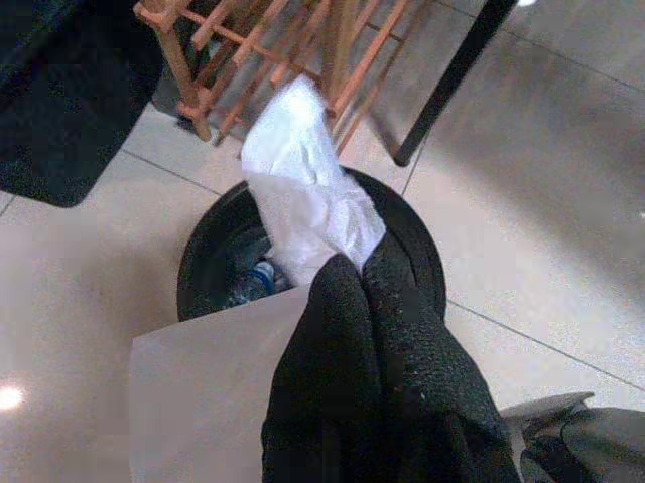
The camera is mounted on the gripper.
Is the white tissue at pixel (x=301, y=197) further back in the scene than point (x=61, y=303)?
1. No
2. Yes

1

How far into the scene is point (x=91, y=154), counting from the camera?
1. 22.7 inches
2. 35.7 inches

1

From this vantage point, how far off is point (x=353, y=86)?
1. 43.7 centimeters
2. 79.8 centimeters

1

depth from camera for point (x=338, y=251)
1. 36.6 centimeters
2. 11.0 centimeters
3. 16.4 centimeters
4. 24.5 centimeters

2

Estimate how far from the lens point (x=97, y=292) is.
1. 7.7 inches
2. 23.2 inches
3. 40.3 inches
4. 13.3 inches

2

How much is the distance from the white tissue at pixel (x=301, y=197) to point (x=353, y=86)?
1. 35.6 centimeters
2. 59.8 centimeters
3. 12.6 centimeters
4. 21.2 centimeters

1

